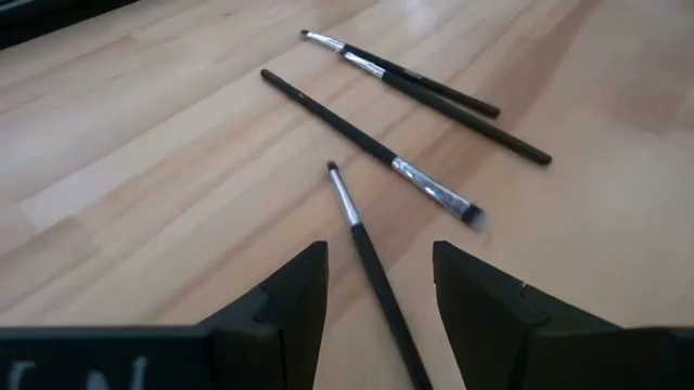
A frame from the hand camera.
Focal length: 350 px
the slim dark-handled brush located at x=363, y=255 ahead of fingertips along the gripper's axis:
3 centimeters
